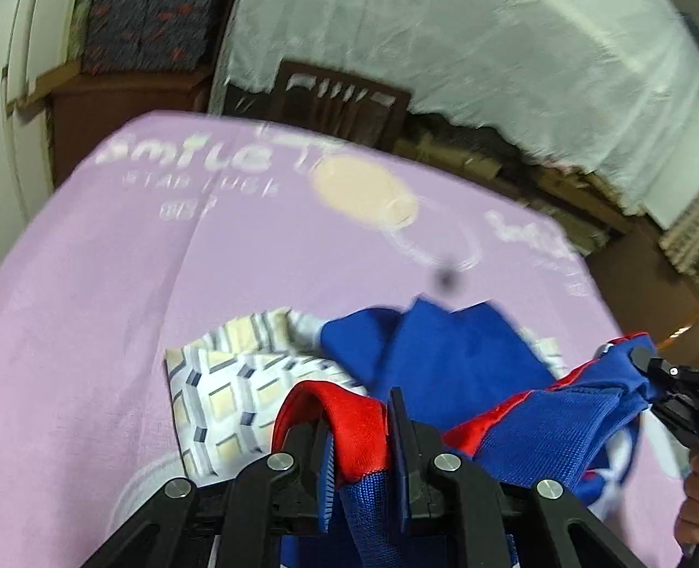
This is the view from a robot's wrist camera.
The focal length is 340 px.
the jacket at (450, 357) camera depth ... 0.232 meters
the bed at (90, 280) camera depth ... 0.220 meters
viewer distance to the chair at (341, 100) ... 0.786 meters
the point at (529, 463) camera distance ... 0.097 meters
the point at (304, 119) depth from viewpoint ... 0.844 meters
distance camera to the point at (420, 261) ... 0.387 meters
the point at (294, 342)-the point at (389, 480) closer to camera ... The point at (389, 480)
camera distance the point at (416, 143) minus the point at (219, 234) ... 0.801 meters
